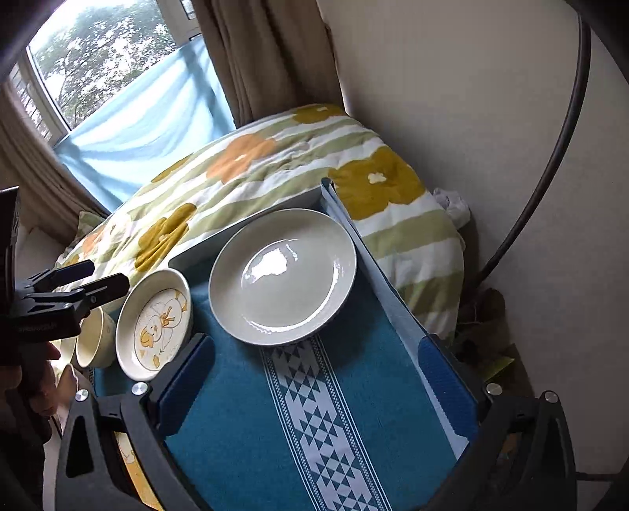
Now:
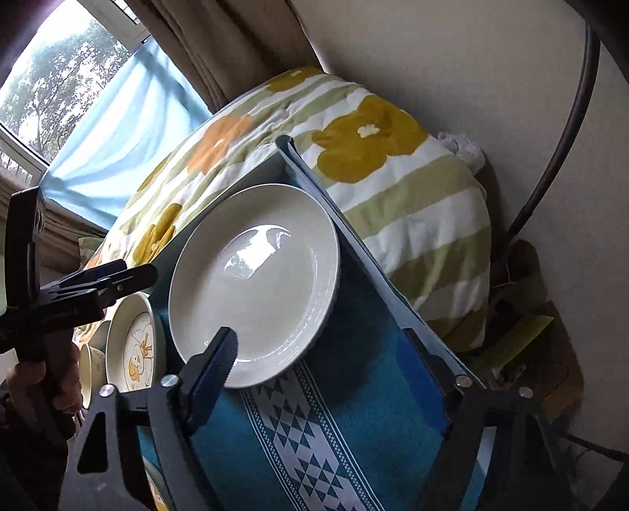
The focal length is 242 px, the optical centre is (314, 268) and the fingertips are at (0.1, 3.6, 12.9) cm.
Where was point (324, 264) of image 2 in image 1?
[343, 271]
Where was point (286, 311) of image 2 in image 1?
[307, 299]
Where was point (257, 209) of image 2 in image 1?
[292, 226]
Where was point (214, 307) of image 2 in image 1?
[248, 289]
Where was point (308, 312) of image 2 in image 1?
[325, 302]
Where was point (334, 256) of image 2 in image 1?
[353, 266]
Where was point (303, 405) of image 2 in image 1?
[314, 366]
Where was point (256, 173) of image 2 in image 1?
[297, 199]
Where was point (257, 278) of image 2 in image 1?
[286, 274]
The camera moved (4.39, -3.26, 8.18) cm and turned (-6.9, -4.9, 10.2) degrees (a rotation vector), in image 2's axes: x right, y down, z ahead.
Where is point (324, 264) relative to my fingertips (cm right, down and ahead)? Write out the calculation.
Match in image 1: (343, 271)
Lens distortion: small
With the camera's turn undone = (343, 271) rotated by (6.9, 4.9, -10.2) degrees = (362, 235)
Disparity in x = 362 - 324 = 38 px
Pixels from centre = 362 - 314 = 48 px
Depth = (focal length · move right - pixels from centre · move ahead) / disparity = (242 · 4.39 - 48 · 8.18) / 38 = (1062.38 - 392.64) / 38 = 669.74 / 38 = 17.6 cm
Right of the camera = (x - centre x) · depth / focal length = (324 - 314) · 17.6 / 242 = 0.7 cm
Down from the camera = (y - centre y) · depth / focal length = (264 - 268) · 17.6 / 242 = -0.3 cm
From the fingertips = (right, down, depth) - fingertips = (0.7, -0.3, 17.6) - (0.1, 3.6, 12.9) = (0.6, -3.9, 4.7) cm
Is that point where the fingertips would close? no
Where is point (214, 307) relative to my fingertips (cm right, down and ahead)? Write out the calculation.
Match in image 1: (248, 289)
Lens distortion: too large to triangulate
Depth ≈ 21.7 cm
Right of the camera ≈ -9.7 cm
Down from the camera ≈ 3.8 cm
From the fingertips = (right, down, depth) - fingertips = (-9.7, 3.8, 21.7) - (0.1, 3.6, 12.9) = (-9.8, 0.2, 8.8) cm
Is that point where the fingertips would close? no
